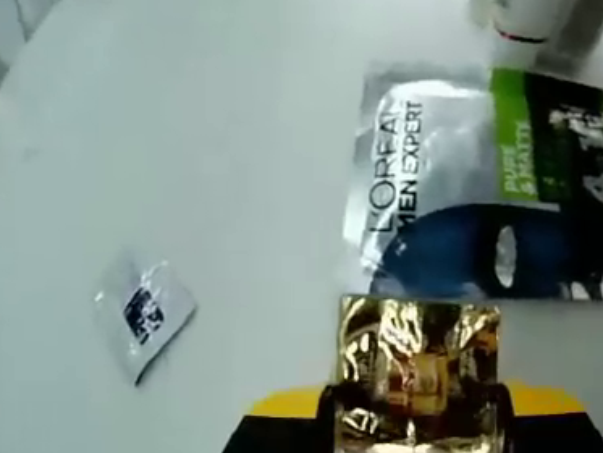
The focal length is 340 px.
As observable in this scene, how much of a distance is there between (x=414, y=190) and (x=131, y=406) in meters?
0.179

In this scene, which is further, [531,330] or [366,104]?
[366,104]

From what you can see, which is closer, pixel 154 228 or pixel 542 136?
pixel 542 136

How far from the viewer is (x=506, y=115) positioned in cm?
13.1

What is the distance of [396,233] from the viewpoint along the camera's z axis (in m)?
0.131

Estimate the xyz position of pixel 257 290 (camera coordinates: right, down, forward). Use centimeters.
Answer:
(-1.9, 2.6, 14.4)

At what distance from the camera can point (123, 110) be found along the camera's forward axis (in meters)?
0.221

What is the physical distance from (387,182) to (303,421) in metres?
0.098

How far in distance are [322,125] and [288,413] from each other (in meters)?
0.124

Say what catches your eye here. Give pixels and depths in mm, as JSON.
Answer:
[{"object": "face-mask sachet", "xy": [513, 185], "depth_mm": 121}, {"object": "small sample packet", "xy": [144, 311], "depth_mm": 160}, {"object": "gold foil packet", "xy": [417, 374], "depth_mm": 112}, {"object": "white table", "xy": [209, 117], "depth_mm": 185}]

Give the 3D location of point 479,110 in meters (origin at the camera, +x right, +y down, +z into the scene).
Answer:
(0.079, -0.055, 0.136)

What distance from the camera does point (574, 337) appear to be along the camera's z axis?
96 mm

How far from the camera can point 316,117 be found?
162 millimetres

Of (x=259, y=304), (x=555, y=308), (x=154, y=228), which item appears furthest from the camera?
(x=154, y=228)

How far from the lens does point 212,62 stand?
0.204 metres

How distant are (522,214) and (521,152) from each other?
0.097ft

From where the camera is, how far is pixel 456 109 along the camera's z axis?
0.140 meters

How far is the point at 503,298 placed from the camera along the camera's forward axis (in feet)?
0.362
